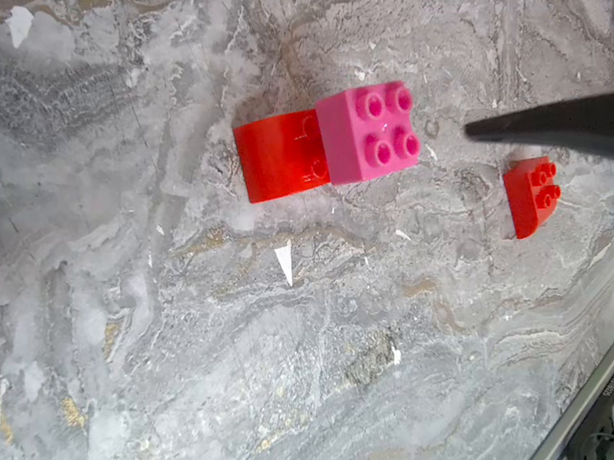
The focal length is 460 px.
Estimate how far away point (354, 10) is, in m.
0.242
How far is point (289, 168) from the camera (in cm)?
19.2
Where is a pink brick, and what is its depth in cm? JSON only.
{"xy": [372, 144], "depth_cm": 16.6}
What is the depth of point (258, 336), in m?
0.207
